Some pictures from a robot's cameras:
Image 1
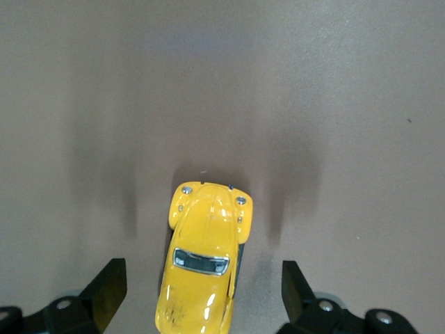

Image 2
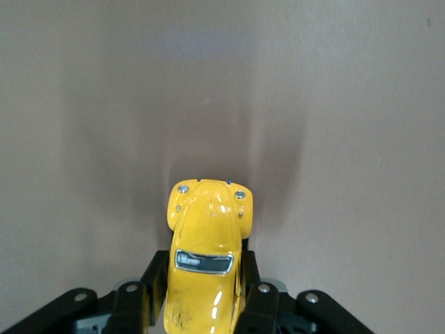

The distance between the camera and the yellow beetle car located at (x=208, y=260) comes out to 13.7 centimetres.
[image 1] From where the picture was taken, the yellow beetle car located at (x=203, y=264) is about 14.3 centimetres away.
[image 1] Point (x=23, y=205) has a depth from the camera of 17.5 centimetres.
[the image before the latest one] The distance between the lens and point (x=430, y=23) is 14.7 centimetres.
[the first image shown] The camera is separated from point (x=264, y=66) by 15.5 centimetres.
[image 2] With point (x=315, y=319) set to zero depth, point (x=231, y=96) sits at 5.5 centimetres.
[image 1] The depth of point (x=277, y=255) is 17.1 centimetres.
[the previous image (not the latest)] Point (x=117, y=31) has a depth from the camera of 15.7 centimetres.
